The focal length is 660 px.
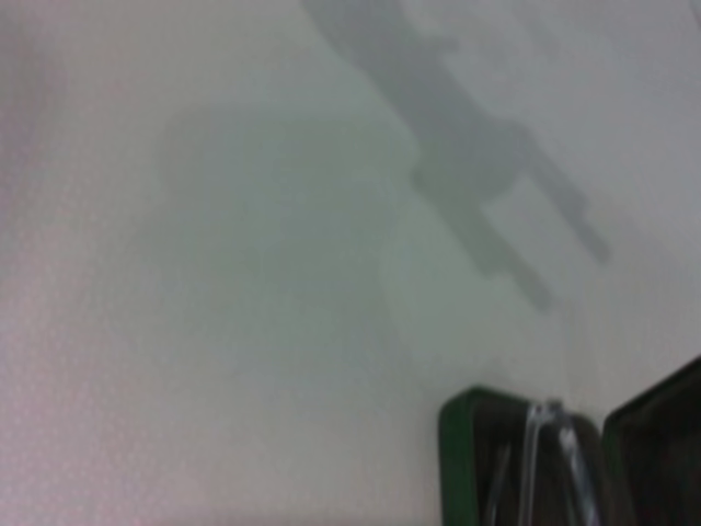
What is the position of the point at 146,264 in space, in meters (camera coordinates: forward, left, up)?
(0.215, 0.068, 0.000)

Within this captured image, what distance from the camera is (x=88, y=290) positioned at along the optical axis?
0.202 meters

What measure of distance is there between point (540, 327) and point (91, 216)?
18.8 centimetres

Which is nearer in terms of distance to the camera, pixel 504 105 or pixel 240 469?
pixel 240 469

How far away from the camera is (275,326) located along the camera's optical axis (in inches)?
8.97

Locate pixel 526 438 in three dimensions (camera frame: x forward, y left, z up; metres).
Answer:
(0.242, -0.061, -0.063)

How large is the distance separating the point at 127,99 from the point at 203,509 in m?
0.144

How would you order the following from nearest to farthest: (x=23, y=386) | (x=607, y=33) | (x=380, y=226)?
(x=23, y=386) → (x=380, y=226) → (x=607, y=33)

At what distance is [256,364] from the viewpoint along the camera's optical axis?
8.59 inches

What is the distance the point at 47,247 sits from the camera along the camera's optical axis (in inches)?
7.94

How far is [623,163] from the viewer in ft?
1.298

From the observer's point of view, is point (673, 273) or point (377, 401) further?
point (673, 273)

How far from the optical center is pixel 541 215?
331mm

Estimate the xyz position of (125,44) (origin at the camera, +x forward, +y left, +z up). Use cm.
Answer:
(25.1, 8.7, 8.3)

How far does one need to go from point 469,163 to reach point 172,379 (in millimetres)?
184

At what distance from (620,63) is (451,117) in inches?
7.78

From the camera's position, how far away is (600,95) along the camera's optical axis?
427 millimetres

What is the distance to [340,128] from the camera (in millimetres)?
289

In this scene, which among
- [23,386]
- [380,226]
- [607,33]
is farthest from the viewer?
[607,33]

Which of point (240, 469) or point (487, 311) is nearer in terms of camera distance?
point (240, 469)

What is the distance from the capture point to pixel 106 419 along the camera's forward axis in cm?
18.8
